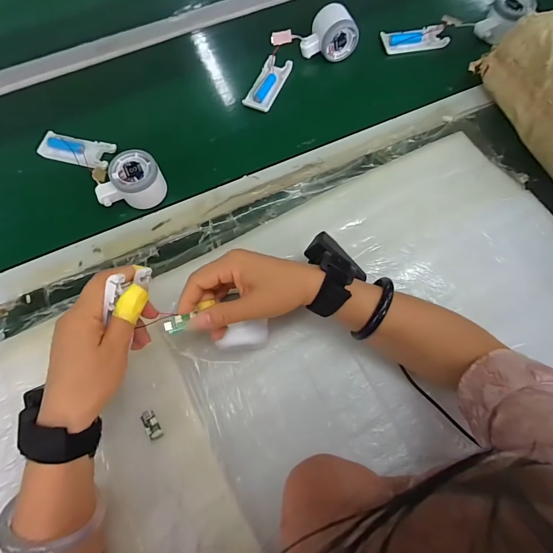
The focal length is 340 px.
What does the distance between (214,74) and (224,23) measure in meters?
0.115

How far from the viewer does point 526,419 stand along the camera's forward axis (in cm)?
24.7

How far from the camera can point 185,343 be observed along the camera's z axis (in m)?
0.392

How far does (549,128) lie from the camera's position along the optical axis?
1.400ft

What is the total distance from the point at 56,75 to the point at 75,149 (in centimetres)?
16.1

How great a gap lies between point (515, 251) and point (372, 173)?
0.735 feet

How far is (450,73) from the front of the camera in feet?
1.707

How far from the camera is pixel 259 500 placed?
335 millimetres

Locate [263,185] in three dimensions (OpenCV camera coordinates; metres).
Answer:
(-0.017, -0.124, 0.465)

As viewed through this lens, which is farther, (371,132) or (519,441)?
(371,132)

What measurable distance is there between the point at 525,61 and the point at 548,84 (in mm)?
46

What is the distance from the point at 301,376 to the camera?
380 mm

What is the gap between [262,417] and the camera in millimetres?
368

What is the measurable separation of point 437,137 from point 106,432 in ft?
1.827

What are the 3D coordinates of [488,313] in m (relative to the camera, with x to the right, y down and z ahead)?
(0.333, 0.058, 0.535)

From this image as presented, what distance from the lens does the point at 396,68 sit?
54.3 cm

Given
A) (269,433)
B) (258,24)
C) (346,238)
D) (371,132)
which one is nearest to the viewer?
(269,433)

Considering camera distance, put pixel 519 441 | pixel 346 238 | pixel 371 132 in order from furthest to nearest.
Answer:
pixel 371 132 → pixel 346 238 → pixel 519 441

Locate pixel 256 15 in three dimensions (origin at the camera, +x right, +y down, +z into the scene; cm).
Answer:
(-3.4, -43.7, 56.9)

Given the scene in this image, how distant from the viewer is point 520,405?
257 millimetres

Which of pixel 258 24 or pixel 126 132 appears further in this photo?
pixel 258 24

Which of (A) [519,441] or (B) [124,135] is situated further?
(B) [124,135]

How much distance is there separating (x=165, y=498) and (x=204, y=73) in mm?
563
